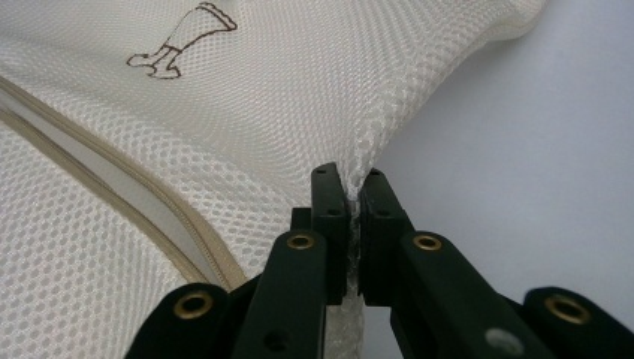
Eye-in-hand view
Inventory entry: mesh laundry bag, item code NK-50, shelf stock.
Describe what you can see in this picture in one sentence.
A black gripper is pinching the edge of a white mesh fabric item that has a beige-trimmed zipper and a small brown embroidered outline.

From this vantage point, how far off is the zipper @ (112, 186) in inches? Digits only.
5.4

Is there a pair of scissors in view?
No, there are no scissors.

Let me know the depth of the spot at pixel (136, 50). Report lengths in inches. Digits only.
8.9

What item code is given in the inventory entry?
The item code is NK-50.

what's the real distance the spot at pixel (612, 237) to the zipper @ (112, 186)
Report lengths in inches. Digits only.
8.5

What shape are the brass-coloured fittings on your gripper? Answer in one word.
Round

Depth ordering question: the spot at pixel (350, 190) in front of the spot at pixel (612, 237) relative to the camera?
Yes.

